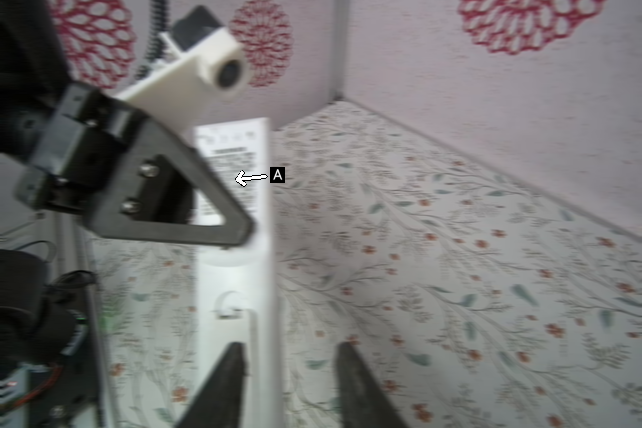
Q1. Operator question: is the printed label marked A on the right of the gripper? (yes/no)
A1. no

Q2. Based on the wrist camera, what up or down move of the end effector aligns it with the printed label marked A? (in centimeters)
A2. 3.9 up

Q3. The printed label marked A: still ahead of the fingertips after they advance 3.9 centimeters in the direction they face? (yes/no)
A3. yes

